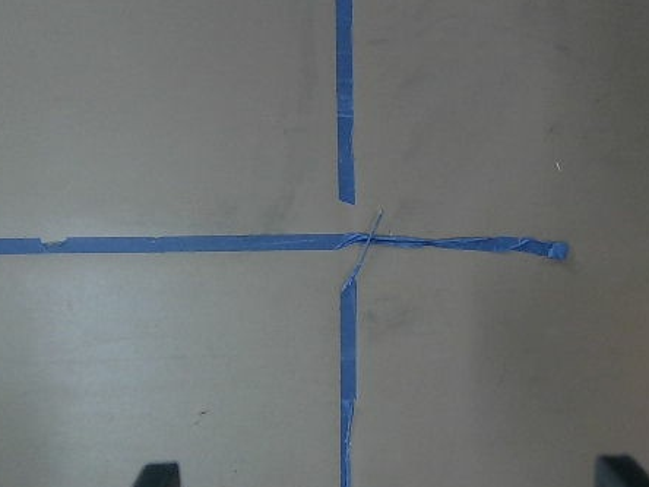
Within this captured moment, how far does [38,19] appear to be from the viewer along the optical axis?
0.403 meters

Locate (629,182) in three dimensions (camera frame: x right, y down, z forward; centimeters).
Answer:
(18.5, -3.7, 40.8)

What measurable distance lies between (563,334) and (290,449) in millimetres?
186

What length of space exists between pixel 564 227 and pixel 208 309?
225mm

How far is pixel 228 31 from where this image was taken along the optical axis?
40.2 cm

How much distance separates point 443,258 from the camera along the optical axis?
1.365 ft

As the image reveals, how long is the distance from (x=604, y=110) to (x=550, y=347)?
0.486 ft

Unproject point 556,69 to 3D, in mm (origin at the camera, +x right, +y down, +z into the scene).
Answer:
(138, -104, 401)

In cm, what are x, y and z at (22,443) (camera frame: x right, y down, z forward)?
(-19.2, 12.7, 43.6)

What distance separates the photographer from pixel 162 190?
0.414 meters

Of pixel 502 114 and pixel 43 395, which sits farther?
pixel 43 395

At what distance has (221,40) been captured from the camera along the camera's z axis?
0.402m

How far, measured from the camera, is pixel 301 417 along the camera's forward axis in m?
0.430

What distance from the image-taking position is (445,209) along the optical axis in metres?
0.412

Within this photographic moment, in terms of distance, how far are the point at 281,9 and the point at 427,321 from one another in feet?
0.682

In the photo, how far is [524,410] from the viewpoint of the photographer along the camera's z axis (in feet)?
1.401

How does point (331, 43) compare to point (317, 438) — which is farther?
point (317, 438)

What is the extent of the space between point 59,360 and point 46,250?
70 millimetres

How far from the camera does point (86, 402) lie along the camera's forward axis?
43.2cm

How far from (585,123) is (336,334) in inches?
7.77

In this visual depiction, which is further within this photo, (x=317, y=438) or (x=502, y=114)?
(x=317, y=438)
